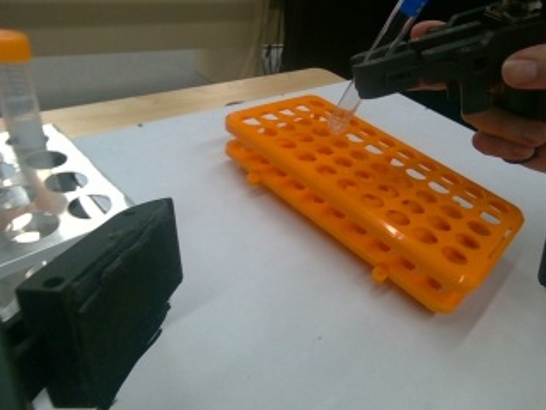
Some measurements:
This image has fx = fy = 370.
Question: what is distance of the rack to the camera
Use centimeters. Leave out the unit.
Answer: 26.8

Question: Give me a length estimate for the rack. Use centimeters. Leave out the unit.
Answer: 24.1

